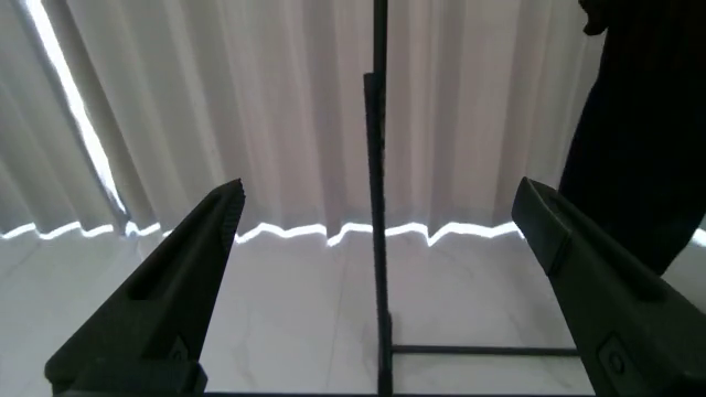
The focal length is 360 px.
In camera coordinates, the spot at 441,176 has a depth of 137.7 centimetres.
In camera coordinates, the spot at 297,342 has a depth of 100.4 centimetres.
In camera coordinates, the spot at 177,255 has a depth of 15.4 centimetres.
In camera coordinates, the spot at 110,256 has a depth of 138.5 centimetres.
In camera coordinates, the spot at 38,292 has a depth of 123.2 centimetres.
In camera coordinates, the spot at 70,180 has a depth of 143.5 centimetres.
